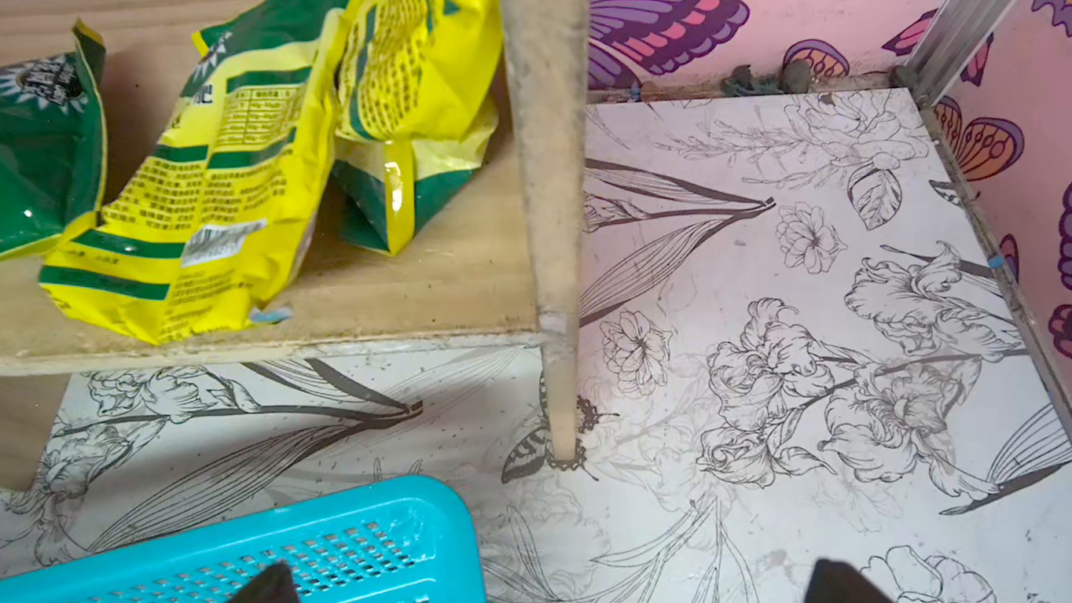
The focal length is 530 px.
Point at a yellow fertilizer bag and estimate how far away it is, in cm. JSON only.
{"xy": [195, 248], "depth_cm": 16.9}
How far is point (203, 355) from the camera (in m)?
0.18
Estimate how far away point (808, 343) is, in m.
0.41
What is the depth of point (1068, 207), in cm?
42.0
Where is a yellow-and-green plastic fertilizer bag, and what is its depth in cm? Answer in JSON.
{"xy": [399, 5], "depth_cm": 14.2}
